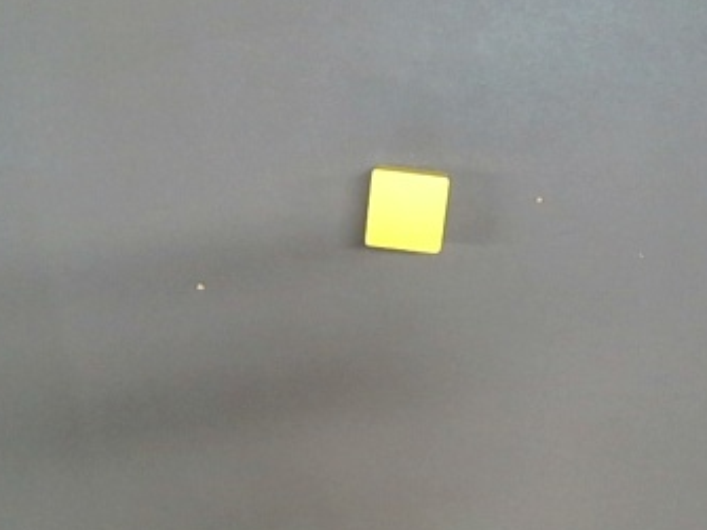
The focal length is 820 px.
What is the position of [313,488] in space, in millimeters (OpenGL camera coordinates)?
(-30, -170, -617)

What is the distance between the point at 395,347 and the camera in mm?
590

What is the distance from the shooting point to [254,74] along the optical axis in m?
0.562

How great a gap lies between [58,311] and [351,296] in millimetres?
213

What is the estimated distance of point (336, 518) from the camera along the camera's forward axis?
2.033 feet

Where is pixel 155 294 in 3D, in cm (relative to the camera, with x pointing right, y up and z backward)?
(-14.1, -2.2, -59.8)

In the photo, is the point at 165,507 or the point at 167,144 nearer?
the point at 167,144

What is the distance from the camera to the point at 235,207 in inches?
22.85

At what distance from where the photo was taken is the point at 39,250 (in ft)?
1.964

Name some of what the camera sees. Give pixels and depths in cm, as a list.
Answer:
- block [410, 214]: 52.2 cm

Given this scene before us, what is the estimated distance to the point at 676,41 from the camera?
531 millimetres

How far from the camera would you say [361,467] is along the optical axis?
2.001 feet

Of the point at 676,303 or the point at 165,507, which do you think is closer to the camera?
the point at 676,303

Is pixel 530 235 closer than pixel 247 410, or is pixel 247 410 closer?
pixel 530 235

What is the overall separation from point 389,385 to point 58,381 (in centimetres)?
24.5

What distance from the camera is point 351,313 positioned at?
0.588 meters

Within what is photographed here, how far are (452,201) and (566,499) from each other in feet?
0.792

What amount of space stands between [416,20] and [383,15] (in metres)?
0.023
